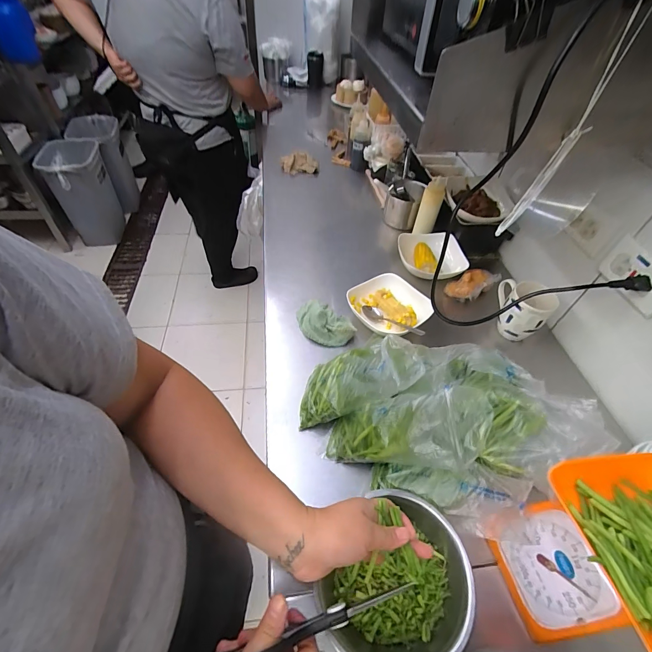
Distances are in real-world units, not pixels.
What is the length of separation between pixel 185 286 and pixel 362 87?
4.439 ft

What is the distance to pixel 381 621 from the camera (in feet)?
1.244

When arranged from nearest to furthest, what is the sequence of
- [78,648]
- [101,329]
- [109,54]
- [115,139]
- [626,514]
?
[78,648] < [101,329] < [626,514] < [109,54] < [115,139]

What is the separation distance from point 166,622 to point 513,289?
2.272ft

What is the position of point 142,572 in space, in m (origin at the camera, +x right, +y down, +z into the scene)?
(-0.138, 0.185, 0.254)

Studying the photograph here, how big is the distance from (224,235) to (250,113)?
73.7 cm

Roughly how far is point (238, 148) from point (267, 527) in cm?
139.4

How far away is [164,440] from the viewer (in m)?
0.315

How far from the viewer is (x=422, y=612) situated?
38.4cm

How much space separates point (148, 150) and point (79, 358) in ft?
4.566

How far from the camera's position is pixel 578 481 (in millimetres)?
364

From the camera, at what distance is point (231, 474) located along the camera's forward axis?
32.5 centimetres

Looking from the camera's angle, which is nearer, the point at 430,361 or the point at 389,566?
the point at 389,566

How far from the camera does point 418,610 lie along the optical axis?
385 millimetres

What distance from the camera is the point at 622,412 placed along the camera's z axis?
67.6 centimetres

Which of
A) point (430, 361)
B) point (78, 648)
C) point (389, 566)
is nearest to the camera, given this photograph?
point (78, 648)

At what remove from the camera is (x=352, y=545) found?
1.030 ft

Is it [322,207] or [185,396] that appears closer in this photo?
[185,396]

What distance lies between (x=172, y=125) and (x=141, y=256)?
3.725 feet

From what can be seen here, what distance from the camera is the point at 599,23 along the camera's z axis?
0.320m

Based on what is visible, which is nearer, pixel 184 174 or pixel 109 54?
pixel 109 54

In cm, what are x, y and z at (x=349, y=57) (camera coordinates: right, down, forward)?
(9.3, -106.4, 134.1)

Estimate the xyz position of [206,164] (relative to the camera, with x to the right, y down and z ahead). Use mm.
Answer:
(-467, -632, 1326)
